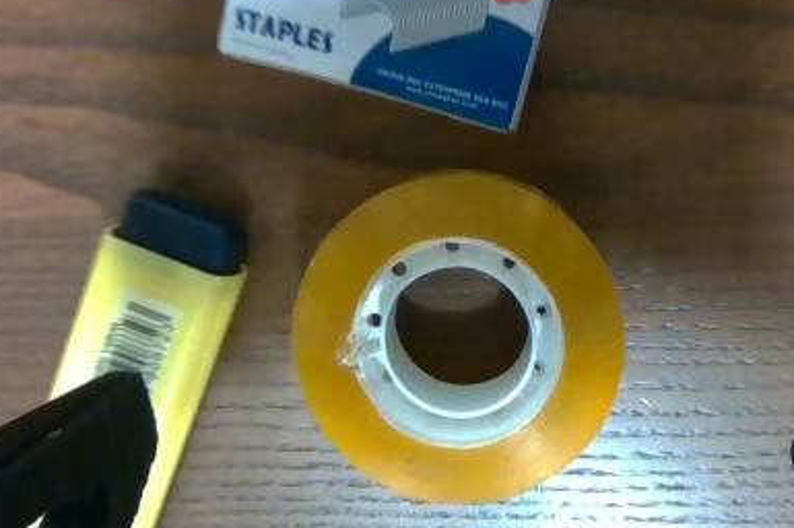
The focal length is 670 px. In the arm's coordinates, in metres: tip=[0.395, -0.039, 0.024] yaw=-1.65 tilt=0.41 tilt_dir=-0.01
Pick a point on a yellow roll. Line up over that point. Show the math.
Yellow roll: at (479, 440)
Where the gripper would land: (468, 342)
Gap right in the image ≈ 0.002 m
Gap up in the image ≈ -0.012 m
Image right, in the arm's axes = (cos(yaw), sin(yaw)) = (cos(-1.65), sin(-1.65)) = (-0.079, -0.997)
Image up, in the arm's axes = (-sin(yaw), cos(yaw)) = (0.997, -0.079)
Move = gap right × image right + gap up × image up = 0.002 × (-0.079, -0.997) + (-0.012) × (0.997, -0.079) = (-0.012, -0.001) m
Goal = tip + move = (0.395, -0.039) + (-0.012, -0.001) = (0.383, -0.040) m
Distance to move = √((-0.012)² + (-0.001)²) = 0.012 m
Lined up to begin with (within 0.02 m)? 0.012 < 0.02, so yes
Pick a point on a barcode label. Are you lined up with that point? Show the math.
Barcode label: at (141, 333)
Where the gripper would land: (468, 342)
Gap right in the image ≈ -0.057 m
Gap up in the image ≈ 0.005 m
Image right, in the arm's axes = (cos(yaw), sin(yaw)) = (cos(-1.65), sin(-1.65)) = (-0.079, -0.997)
Image up, in the arm's axes = (-sin(yaw), cos(yaw)) = (0.997, -0.079)
Move = gap right × image right + gap up × image up = -0.057 × (-0.079, -0.997) + 0.005 × (0.997, -0.079) = (0.009, 0.056) m
Goal = tip + move = (0.395, -0.039) + (0.009, 0.056) = (0.404, 0.017) m
Distance to move = √(0.009² + 0.056²) = 0.057 m
Lined up (within 0.02 m)? 0.057 ≥ 0.02, so no
